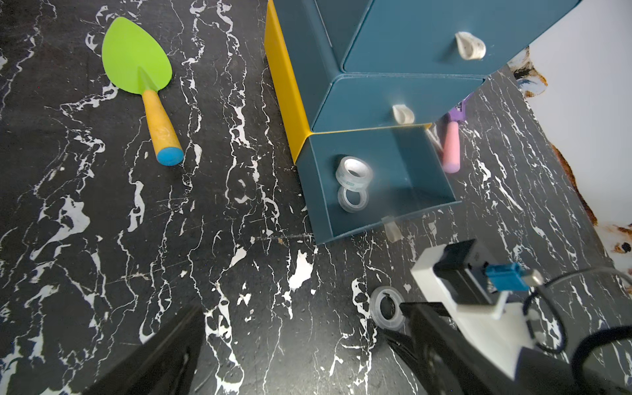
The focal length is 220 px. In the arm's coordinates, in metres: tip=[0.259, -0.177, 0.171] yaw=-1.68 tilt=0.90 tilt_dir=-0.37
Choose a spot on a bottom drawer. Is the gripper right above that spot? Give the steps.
Bottom drawer: at (409, 188)
Where the gripper would land: (263, 301)
Error right in the image: about 0.212 m
Error up in the image: about 0.146 m
Image right, in the arm's axes = (cos(yaw), sin(yaw)) = (cos(-1.68), sin(-1.68)) = (-0.109, -0.994)
Image up, in the arm's axes = (-sin(yaw), cos(yaw)) = (0.994, -0.109)
Move = error right * image right + error up * image up = 0.212 * (-0.109, -0.994) + 0.146 * (0.994, -0.109) = (0.122, -0.227) m
New position = tip + move = (0.259, -0.177) + (0.122, -0.227) = (0.381, -0.404) m
Distance to move = sqrt(0.122^2 + (-0.227)^2) = 0.258 m
Lined up (within 0.02 m)? 0.258 >= 0.02, so no
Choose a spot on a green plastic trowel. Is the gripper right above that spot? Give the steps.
Green plastic trowel: at (137, 65)
Where the gripper would land: (263, 301)
Error right in the image: about -0.178 m
Error up in the image: about 0.259 m
Image right, in the arm's axes = (cos(yaw), sin(yaw)) = (cos(-1.68), sin(-1.68)) = (-0.109, -0.994)
Image up, in the arm's axes = (-sin(yaw), cos(yaw)) = (0.994, -0.109)
Move = error right * image right + error up * image up = -0.178 * (-0.109, -0.994) + 0.259 * (0.994, -0.109) = (0.277, 0.149) m
New position = tip + move = (0.259, -0.177) + (0.277, 0.149) = (0.536, -0.028) m
Distance to move = sqrt(0.277^2 + 0.149^2) = 0.315 m
Lined up (within 0.02 m)? 0.315 >= 0.02, so no
